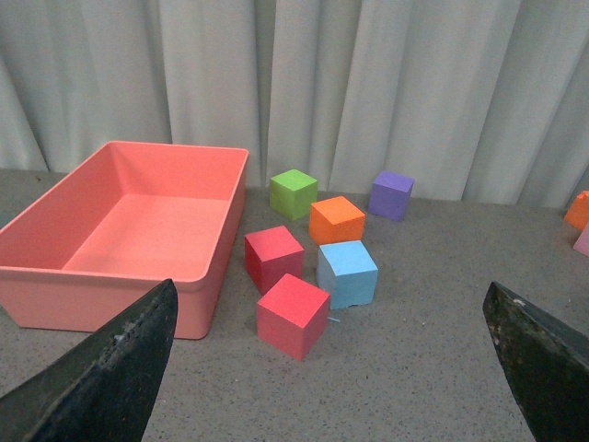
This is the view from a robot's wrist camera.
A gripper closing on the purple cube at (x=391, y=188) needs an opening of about 2.6 inches.
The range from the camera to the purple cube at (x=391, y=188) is 24.8 inches.
